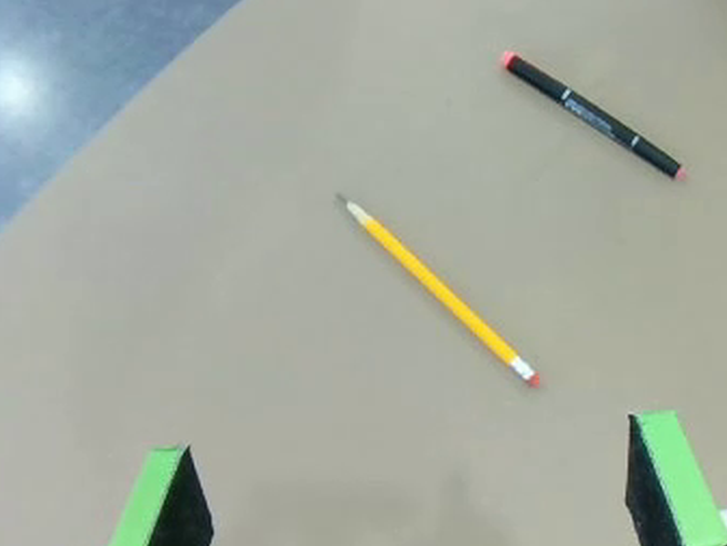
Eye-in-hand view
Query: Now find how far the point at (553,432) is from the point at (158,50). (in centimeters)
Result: 145.7 centimetres
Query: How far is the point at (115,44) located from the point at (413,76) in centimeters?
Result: 135.9 centimetres
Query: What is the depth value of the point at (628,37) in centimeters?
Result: 48.9 centimetres
